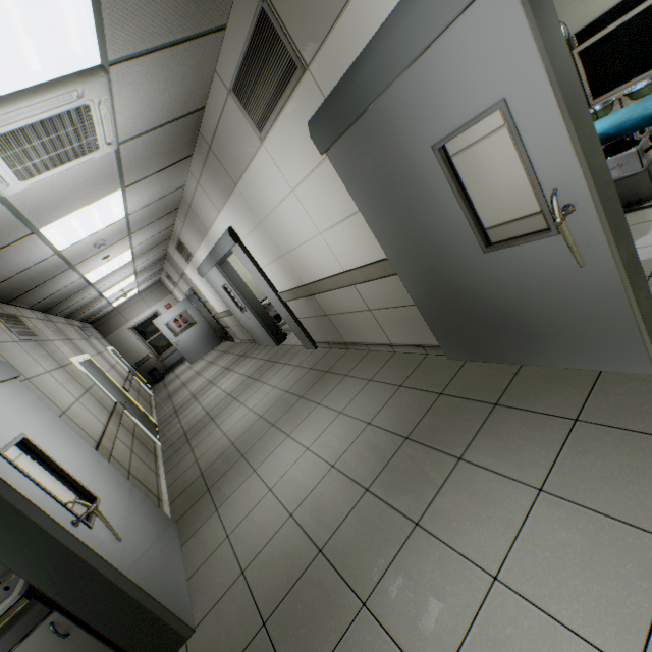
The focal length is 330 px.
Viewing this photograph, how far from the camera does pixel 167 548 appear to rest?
9.32 ft

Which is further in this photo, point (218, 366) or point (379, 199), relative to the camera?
point (218, 366)

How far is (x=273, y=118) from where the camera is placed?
2.79m

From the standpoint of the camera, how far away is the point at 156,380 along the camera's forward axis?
43.5ft

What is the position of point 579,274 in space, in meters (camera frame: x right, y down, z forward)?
(1.39, -0.28, 1.79)

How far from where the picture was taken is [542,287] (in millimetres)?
1990

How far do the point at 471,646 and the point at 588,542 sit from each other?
0.67m

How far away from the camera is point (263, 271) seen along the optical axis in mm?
5137

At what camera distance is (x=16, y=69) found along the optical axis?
5.77 feet

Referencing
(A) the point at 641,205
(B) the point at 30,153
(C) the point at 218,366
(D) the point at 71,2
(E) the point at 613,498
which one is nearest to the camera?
(E) the point at 613,498

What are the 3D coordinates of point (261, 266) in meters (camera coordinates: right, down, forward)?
(-1.01, -0.93, 5.08)

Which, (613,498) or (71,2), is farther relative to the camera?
(71,2)

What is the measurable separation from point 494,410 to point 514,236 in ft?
3.89

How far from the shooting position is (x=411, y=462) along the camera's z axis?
2.36 m

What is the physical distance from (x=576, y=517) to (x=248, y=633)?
1.98 meters

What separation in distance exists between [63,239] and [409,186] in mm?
4275

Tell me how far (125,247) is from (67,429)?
4.15m

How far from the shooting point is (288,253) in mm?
4168

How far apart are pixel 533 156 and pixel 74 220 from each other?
178 inches

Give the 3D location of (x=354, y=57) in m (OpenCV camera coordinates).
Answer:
(0.17, -1.63, 1.98)

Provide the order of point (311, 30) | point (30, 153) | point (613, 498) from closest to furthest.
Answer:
point (613, 498)
point (311, 30)
point (30, 153)

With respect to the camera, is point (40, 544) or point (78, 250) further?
point (78, 250)

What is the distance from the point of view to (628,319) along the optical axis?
1.76 m
